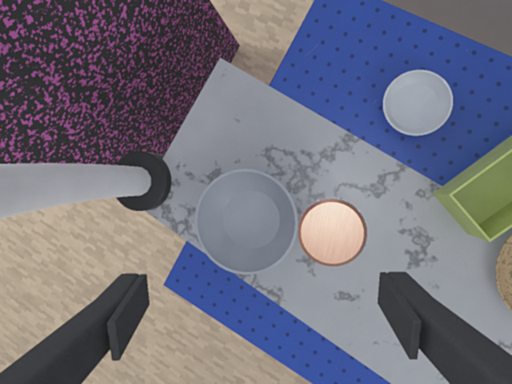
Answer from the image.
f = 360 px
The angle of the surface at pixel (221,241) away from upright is 42 deg.
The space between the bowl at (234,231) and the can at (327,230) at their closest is 0.6 cm.
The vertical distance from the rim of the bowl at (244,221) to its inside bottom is 3.6 cm.
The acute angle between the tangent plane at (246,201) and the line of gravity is 90 deg.
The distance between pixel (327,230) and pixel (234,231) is 17.2 cm.
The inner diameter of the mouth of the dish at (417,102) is 7.7 cm.
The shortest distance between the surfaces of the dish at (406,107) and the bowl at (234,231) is 15.4 cm.
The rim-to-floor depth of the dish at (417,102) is 1.8 cm.
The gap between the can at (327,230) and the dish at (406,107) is 10.8 cm.
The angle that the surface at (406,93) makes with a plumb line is 90 deg.
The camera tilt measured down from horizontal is 78 deg.
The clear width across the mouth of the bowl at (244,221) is 13.4 cm.
